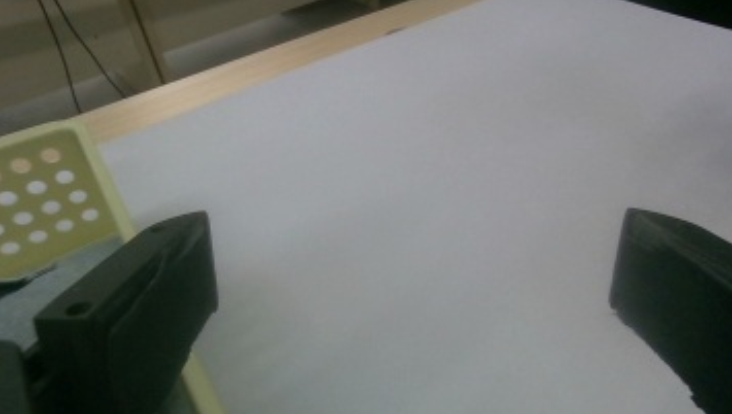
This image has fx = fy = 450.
[request] Which is the more faraway one, the spot at pixel x=514, y=398 or the spot at pixel x=516, y=207? Answer in a sentence.
[reply] The spot at pixel x=516, y=207 is more distant.
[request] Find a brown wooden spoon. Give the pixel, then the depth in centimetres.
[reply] No brown wooden spoon in view, so I can't say.
[request] Need depth of the basket wall at x=11, y=200 from the camera. Answer in a sentence.
[reply] Its depth is about 25.5 centimeters.
[request] Find the distance between the spot at pixel x=405, y=112 and the camera. Tell me briefly.
[reply] Estimated at 39.4 centimeters.
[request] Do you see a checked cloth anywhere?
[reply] No.
